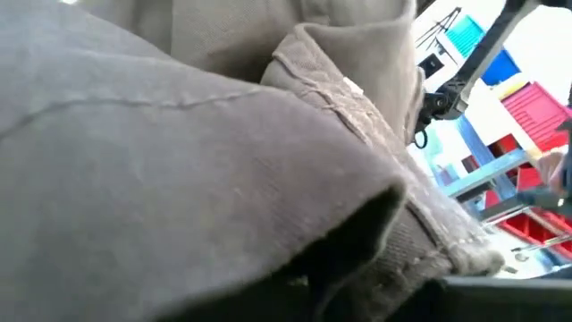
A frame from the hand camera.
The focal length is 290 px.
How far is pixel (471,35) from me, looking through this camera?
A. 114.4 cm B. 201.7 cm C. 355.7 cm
B
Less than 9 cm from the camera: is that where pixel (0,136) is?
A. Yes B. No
A
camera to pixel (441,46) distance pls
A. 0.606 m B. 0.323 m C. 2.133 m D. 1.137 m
C
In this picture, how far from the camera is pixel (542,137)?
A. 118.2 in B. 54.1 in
B
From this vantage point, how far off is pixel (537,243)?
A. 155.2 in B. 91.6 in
B
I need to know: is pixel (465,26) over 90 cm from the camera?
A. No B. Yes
B
